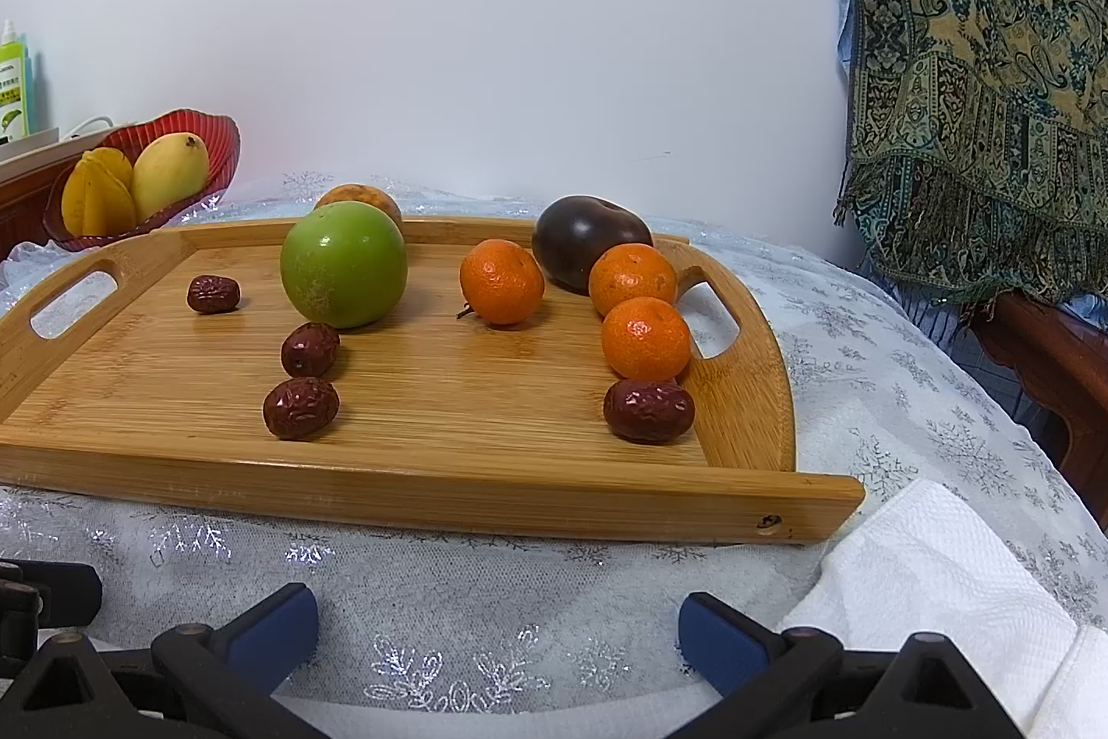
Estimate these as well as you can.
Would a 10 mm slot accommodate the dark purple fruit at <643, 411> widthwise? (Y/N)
N

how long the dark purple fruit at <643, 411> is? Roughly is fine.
31 mm

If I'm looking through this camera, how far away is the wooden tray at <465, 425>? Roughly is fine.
202 mm

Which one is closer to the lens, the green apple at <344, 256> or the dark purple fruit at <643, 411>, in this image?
the dark purple fruit

